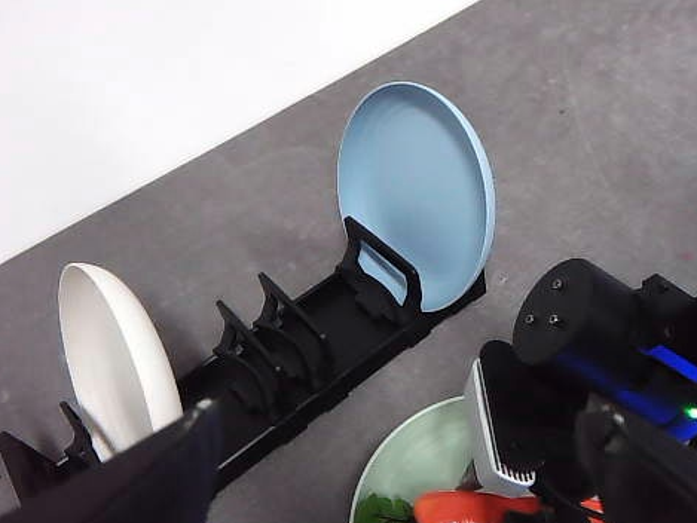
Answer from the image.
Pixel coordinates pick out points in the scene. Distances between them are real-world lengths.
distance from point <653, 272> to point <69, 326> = 51.0 cm
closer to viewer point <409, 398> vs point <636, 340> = point <636, 340>
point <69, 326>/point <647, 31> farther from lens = point <647, 31>
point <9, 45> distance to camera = 71.3 cm
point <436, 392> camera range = 57.3 cm
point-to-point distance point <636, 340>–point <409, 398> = 28.3 cm
